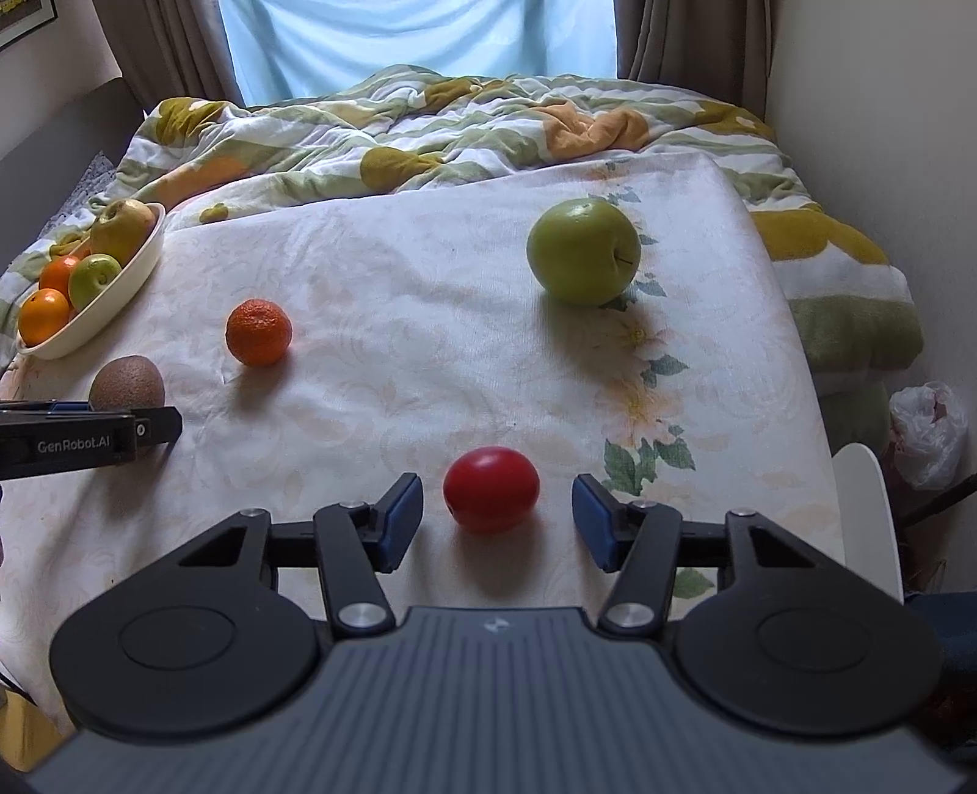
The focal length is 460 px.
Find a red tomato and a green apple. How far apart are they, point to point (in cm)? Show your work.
Red tomato: pixel (493, 484), depth: about 14.5 cm
Green apple: pixel (581, 246), depth: about 19.5 cm
Offset in the image plane: about 10.1 cm
Depth offset = 19.5 - 14.5 = 5.0 cm
Total distance = sqrt(offset in the image plane^2 + depth offset^2) = sqrt(10.1^2 + 5.0^2) = 11.3 cm
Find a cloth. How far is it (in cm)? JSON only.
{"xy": [432, 349], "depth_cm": 21.6}
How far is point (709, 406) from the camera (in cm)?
17.6
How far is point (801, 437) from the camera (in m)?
0.152
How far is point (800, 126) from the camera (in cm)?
76.7
